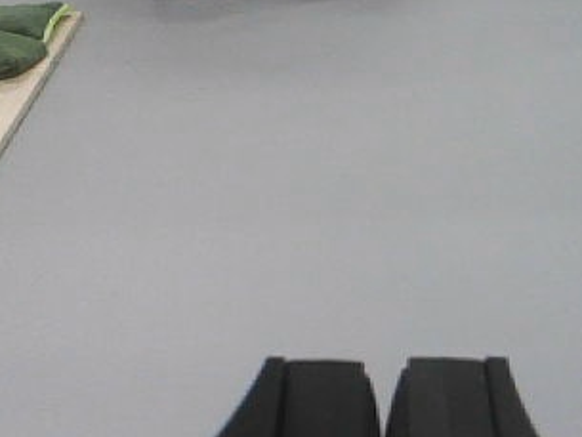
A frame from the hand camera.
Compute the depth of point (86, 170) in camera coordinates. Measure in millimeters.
1823 mm

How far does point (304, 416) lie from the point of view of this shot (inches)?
5.2 in

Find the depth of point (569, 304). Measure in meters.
1.380 m

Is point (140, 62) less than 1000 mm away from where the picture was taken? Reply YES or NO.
NO

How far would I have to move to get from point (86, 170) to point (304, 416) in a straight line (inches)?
68.4 in

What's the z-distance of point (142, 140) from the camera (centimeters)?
189.4 cm

